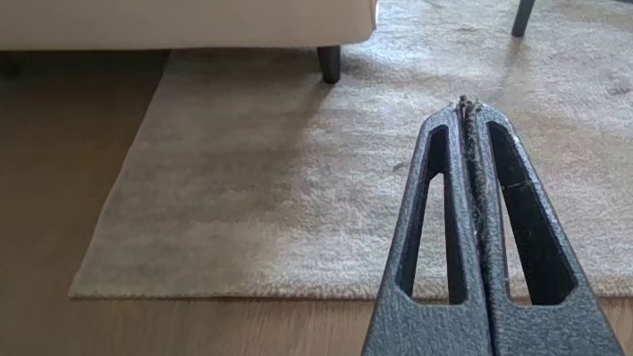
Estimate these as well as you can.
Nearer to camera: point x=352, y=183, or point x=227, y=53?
point x=352, y=183

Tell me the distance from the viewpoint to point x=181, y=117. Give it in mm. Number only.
1107

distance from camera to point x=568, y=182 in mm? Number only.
886

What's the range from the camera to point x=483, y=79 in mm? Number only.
1059

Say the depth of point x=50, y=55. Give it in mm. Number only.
1290

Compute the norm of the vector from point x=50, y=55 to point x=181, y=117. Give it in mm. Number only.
380

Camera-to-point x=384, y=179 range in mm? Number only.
949

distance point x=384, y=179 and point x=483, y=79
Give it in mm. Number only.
300

